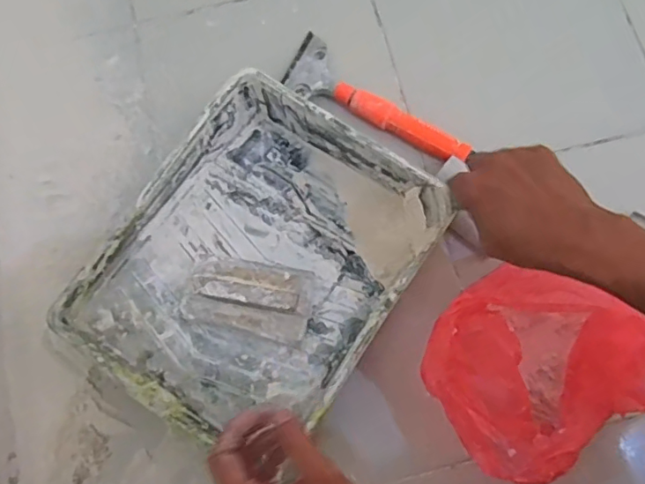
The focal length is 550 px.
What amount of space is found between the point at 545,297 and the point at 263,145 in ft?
1.20

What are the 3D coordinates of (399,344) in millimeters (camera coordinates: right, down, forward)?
(87, 112, 599)

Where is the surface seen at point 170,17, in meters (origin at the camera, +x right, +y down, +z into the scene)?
(-0.191, -0.285, 0.699)

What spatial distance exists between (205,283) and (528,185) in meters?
0.32

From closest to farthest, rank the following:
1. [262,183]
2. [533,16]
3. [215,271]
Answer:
[215,271] → [262,183] → [533,16]

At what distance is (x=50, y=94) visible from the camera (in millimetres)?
680

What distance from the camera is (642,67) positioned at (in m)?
0.65

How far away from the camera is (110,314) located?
0.58 meters

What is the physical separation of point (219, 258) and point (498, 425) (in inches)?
12.58

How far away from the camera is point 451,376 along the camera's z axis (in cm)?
46.1

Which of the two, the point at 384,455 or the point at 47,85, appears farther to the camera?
the point at 47,85

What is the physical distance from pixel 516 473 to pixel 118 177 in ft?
1.74

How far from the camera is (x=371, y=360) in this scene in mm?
593

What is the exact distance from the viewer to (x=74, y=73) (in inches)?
27.09

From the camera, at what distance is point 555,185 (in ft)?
1.26

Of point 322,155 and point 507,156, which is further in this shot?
point 322,155

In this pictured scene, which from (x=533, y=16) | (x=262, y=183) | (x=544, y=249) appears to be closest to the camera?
(x=544, y=249)

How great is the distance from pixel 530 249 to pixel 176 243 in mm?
374

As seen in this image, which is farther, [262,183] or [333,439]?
[262,183]

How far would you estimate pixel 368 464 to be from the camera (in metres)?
0.57

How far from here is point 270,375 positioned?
1.822 ft

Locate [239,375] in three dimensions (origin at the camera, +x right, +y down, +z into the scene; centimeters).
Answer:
(-8.2, 13.4, 55.8)

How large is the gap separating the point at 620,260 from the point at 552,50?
0.46m
